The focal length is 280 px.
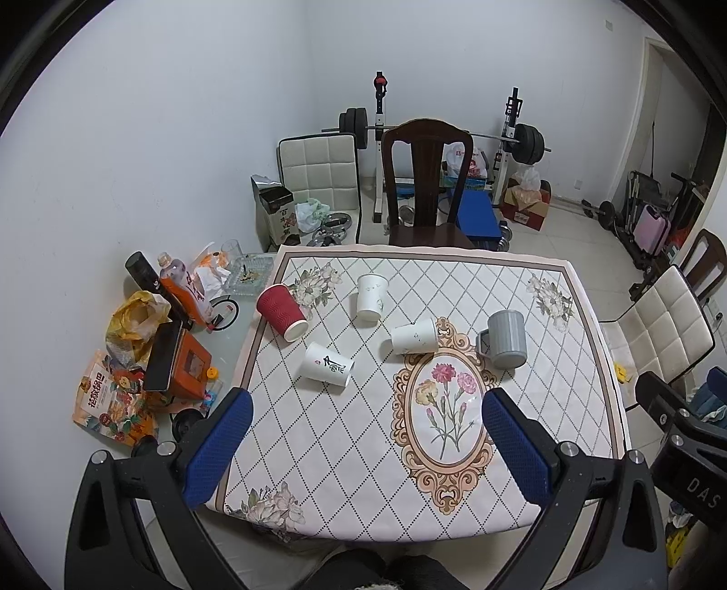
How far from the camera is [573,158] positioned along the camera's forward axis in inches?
70.68

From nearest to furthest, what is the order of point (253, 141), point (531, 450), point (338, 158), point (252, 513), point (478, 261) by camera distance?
point (531, 450) → point (252, 513) → point (478, 261) → point (253, 141) → point (338, 158)

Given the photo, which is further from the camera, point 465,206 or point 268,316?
point 465,206

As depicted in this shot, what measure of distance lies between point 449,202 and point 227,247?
5.260 feet

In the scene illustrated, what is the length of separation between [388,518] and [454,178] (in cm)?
208.6

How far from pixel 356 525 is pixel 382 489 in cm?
8.2

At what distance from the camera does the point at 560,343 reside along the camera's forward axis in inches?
21.73

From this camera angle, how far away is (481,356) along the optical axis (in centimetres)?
55.4

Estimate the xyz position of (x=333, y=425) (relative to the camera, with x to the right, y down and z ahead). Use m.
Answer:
(-0.059, 0.219, 0.486)

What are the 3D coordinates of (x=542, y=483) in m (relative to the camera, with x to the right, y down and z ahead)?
(0.057, 0.056, 0.062)

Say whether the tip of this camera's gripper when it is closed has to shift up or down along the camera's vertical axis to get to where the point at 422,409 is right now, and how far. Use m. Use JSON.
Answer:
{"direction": "down", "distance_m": 0.157}

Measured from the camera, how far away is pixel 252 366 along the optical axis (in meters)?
0.565

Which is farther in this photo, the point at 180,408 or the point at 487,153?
the point at 487,153

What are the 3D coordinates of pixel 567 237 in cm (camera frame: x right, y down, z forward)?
(176.3, -61.2, 190.6)

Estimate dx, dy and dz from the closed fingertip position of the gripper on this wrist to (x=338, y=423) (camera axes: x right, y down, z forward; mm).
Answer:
(-50, 181, 357)

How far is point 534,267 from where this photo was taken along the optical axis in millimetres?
704

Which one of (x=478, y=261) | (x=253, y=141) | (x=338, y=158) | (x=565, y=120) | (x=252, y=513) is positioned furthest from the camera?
(x=565, y=120)

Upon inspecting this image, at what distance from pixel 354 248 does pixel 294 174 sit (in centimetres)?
81.9

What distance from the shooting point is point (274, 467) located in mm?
434

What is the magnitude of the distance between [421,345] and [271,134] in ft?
4.068

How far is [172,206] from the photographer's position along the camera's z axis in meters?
0.601

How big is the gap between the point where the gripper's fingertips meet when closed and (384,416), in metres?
0.399

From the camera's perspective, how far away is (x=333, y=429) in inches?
18.94

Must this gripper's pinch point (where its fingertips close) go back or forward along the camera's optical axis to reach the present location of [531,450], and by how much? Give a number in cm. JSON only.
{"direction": "back", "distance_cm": 5.7}

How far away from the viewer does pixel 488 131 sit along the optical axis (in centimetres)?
180.6

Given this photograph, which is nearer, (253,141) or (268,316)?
(268,316)

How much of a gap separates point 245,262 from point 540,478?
81.6 cm
